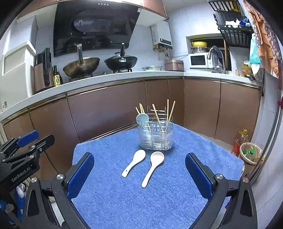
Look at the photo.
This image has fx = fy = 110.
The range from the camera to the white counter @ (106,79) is 60.2 centimetres.
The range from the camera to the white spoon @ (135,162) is 37.7 centimetres.
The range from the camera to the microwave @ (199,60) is 127.0 centimetres.
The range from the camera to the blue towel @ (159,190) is 26.4 centimetres.
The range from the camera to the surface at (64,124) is 51.8 centimetres.
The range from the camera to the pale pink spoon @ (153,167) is 34.3 centimetres.
